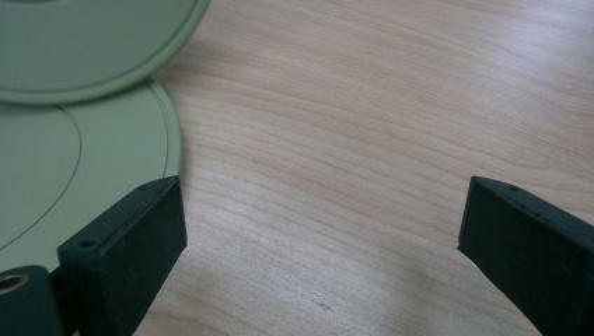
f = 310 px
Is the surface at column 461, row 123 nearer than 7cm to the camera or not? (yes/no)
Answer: no
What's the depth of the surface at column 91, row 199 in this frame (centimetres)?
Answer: about 11.1cm
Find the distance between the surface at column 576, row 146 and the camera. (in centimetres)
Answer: about 14.5cm
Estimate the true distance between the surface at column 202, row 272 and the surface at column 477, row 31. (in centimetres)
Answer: about 21.7cm
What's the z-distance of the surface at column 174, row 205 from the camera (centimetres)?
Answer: about 7.6cm
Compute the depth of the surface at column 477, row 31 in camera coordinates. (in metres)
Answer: about 0.198m
